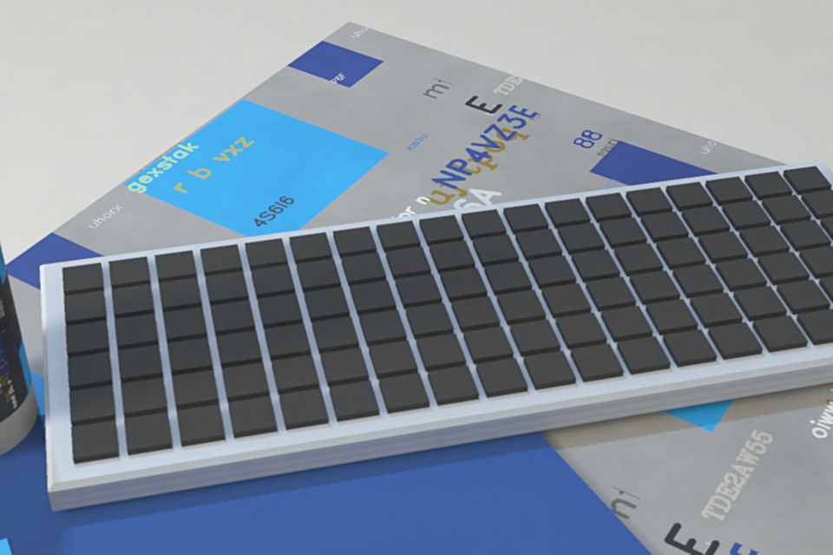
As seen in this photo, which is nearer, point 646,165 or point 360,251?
point 360,251

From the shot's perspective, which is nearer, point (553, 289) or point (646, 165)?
point (553, 289)

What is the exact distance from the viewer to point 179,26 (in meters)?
2.27

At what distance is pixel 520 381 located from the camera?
521 millimetres

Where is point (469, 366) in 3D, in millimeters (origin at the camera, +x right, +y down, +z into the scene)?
(21, 34, 532)

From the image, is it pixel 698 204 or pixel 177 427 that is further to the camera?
pixel 698 204

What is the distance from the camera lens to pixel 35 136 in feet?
6.61

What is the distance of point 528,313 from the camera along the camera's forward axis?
552 mm

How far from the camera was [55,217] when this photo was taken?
6.106 ft

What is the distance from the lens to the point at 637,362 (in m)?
0.53

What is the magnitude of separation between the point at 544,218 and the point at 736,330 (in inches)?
4.00

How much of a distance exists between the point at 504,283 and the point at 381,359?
6.8cm

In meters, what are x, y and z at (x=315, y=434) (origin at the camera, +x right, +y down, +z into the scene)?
(-0.037, 0.057, 0.503)

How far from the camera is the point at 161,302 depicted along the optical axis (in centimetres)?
55.6

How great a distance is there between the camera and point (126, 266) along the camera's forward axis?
0.57 metres

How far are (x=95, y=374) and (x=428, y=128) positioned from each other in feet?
0.78

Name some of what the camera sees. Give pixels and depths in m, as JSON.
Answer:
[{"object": "keyboard", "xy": [431, 330], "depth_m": 0.543}]

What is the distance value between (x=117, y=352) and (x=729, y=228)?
263 mm
